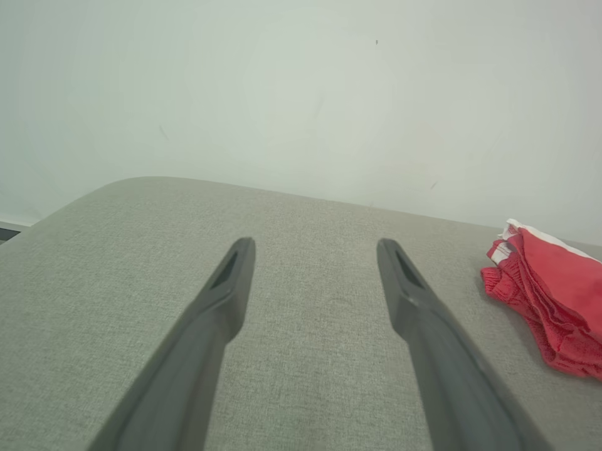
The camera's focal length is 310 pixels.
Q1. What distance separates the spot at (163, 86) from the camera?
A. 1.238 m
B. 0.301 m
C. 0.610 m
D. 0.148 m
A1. C.

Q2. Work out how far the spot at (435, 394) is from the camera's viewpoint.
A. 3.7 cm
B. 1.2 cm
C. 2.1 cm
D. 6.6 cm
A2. D.

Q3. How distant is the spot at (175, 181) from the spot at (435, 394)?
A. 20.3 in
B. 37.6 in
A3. A.

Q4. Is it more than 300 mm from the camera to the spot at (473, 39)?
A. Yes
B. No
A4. A.

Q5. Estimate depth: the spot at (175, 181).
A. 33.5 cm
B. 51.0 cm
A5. B.

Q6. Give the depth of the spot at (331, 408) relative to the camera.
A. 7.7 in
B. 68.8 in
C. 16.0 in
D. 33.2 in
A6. A.

